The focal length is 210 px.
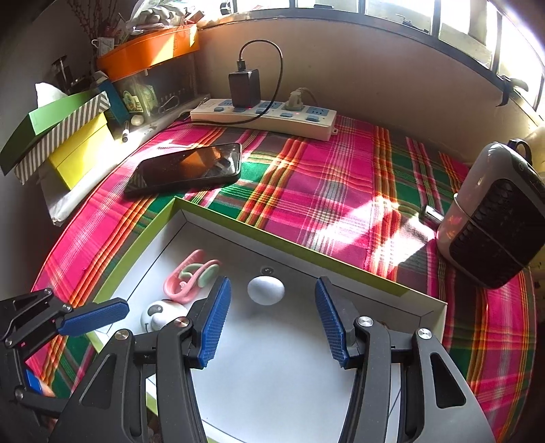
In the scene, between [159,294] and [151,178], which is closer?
[159,294]

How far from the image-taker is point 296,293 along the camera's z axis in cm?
15.4

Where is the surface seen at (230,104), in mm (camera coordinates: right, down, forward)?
(-74, -224, 329)

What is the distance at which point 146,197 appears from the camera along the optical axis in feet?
0.746

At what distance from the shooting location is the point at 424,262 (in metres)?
0.164

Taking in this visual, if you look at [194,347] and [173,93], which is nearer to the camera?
[194,347]

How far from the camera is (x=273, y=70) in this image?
0.359 metres

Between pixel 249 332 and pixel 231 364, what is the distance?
0.028 m

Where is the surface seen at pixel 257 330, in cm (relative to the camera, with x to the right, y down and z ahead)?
(-1.0, 7.4, 13.9)

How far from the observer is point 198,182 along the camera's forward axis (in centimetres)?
22.7

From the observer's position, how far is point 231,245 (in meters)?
0.181

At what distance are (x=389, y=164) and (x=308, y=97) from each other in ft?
0.615

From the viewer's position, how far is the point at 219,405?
0.345 ft

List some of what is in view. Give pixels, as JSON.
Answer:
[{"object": "heater", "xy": [494, 217]}]

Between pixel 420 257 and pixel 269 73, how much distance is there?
0.443 metres

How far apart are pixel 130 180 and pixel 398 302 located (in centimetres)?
33.2

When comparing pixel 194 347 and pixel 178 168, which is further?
pixel 178 168

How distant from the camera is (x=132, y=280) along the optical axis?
15.0 centimetres
